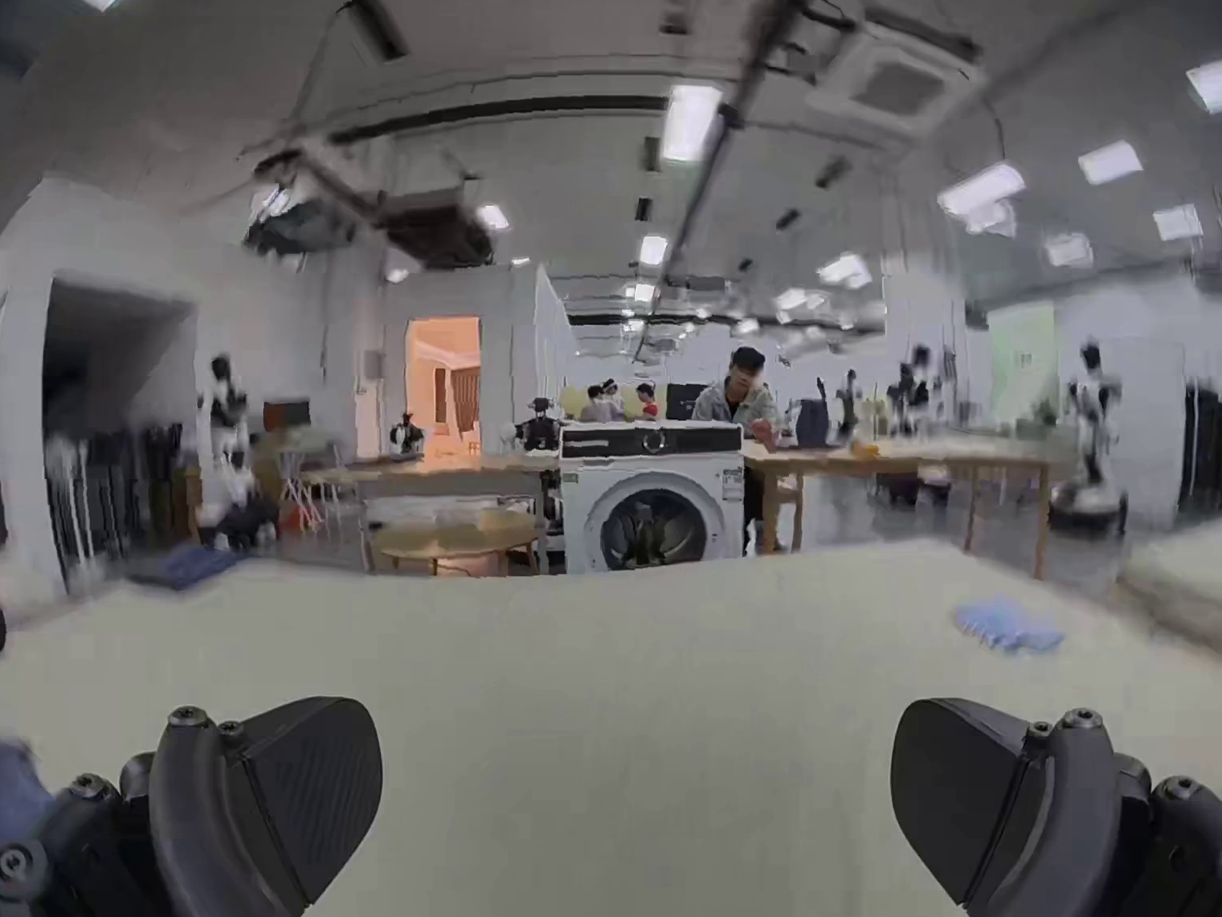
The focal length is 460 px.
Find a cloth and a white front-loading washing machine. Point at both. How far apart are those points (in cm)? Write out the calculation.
Cloth: pixel (996, 622), depth: about 52.6 cm
White front-loading washing machine: pixel (647, 493), depth: about 144.6 cm
Gap across the image: about 53.2 cm
Depth gap = 144.6 - 52.6 = 92.0 cm
Distance = sqrt(gap across the image^2 + depth gap^2) = sqrt(53.2^2 + 92.0^2) = 106.3 cm
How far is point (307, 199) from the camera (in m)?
3.789
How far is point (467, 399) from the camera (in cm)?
614.8
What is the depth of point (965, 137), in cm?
421.9
